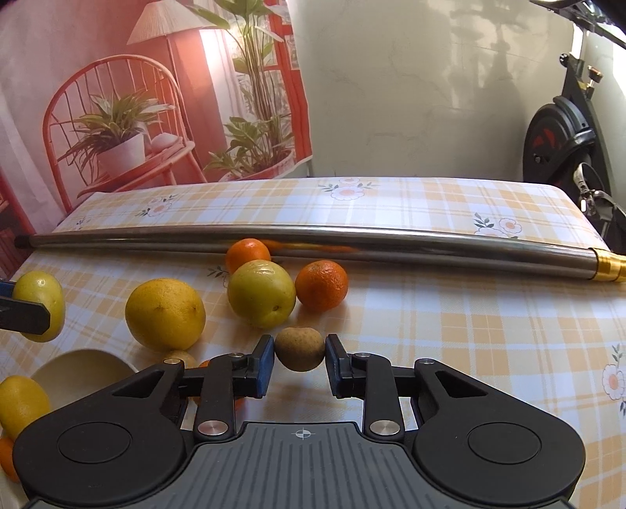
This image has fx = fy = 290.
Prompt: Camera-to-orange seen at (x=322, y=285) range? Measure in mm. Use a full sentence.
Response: Relative to the camera, the orange seen at (x=322, y=285) sits at a depth of 194 mm.

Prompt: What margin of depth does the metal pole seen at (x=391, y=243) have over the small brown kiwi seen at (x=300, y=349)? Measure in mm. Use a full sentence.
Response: The depth gap between the small brown kiwi seen at (x=300, y=349) and the farther metal pole seen at (x=391, y=243) is 80 mm.

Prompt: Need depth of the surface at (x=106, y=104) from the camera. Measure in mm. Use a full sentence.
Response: Measured from the camera, the surface at (x=106, y=104) is 533 mm away.

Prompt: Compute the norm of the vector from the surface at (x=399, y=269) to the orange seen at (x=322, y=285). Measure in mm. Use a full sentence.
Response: The distance of the surface at (x=399, y=269) from the orange seen at (x=322, y=285) is about 74 mm.

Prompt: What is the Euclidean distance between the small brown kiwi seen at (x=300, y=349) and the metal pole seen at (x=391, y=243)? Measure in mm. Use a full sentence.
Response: The vector from the small brown kiwi seen at (x=300, y=349) to the metal pole seen at (x=391, y=243) has a length of 122 mm.

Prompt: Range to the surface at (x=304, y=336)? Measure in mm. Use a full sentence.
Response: The range from the camera to the surface at (x=304, y=336) is 140 mm.

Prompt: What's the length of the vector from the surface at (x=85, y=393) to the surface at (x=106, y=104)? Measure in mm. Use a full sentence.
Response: Measured in 3D, the distance from the surface at (x=85, y=393) to the surface at (x=106, y=104) is 717 mm.

